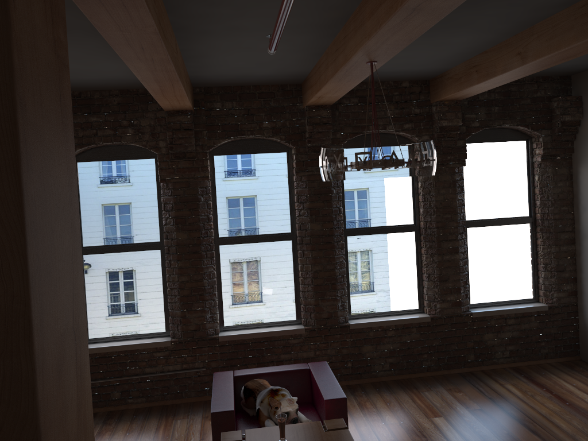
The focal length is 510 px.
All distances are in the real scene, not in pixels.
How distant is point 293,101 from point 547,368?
4235 millimetres

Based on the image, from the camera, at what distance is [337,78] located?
13.3 ft

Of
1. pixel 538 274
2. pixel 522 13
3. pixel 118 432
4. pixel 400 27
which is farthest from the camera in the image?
pixel 538 274

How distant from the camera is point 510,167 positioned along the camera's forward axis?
6.17 meters

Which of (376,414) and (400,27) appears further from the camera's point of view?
(376,414)

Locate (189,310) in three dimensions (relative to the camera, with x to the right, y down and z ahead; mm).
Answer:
(-1131, 1230, 5519)

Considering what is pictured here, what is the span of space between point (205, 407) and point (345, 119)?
135 inches

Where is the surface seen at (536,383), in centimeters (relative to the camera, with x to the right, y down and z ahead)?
(262, 202, 550)

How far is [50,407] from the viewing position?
2.67 feet

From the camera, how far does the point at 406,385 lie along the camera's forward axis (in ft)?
18.5

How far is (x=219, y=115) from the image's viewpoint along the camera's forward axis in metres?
5.47

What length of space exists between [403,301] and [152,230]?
3007mm

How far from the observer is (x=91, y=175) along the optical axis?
5538 millimetres

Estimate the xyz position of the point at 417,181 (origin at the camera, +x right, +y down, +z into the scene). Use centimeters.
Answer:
(145, -18, 598)

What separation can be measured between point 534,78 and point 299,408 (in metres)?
4.50

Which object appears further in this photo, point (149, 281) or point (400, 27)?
point (149, 281)

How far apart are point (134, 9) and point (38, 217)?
1.71m

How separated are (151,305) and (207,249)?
884 mm

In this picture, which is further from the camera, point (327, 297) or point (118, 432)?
point (327, 297)

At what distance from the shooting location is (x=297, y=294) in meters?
5.82

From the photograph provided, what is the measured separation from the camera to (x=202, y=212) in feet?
18.1

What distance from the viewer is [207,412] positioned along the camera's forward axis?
5253mm

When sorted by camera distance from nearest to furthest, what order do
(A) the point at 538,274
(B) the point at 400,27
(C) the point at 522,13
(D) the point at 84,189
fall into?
(B) the point at 400,27, (C) the point at 522,13, (D) the point at 84,189, (A) the point at 538,274
